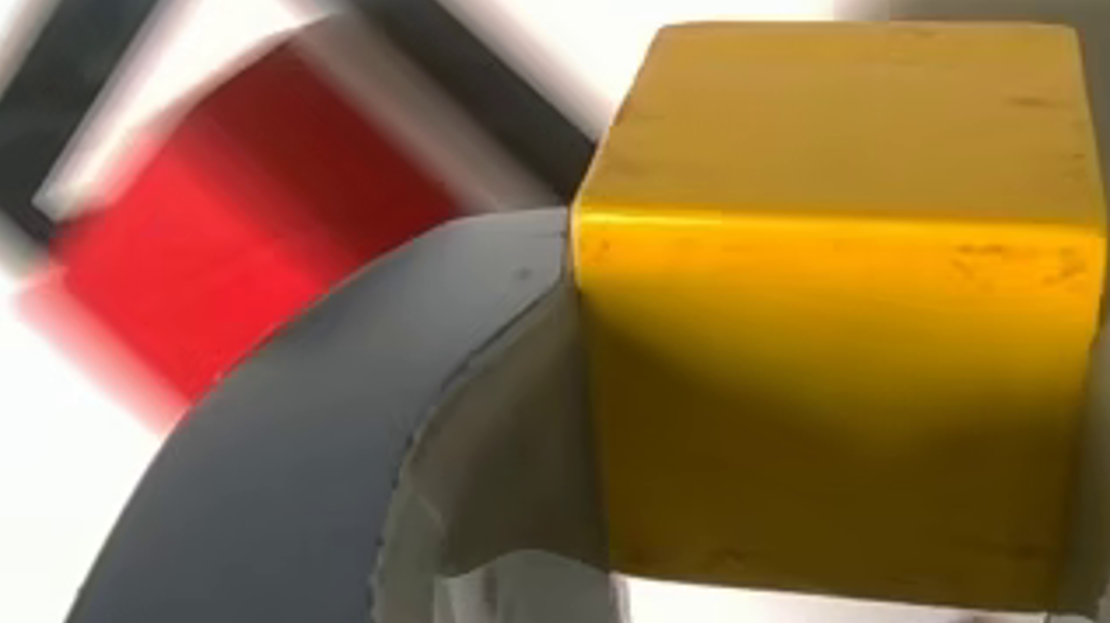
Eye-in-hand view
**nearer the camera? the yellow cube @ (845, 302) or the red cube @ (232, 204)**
yellow cube

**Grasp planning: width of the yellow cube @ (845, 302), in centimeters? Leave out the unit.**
3.8

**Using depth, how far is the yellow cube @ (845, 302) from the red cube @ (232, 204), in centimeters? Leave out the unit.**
10.1

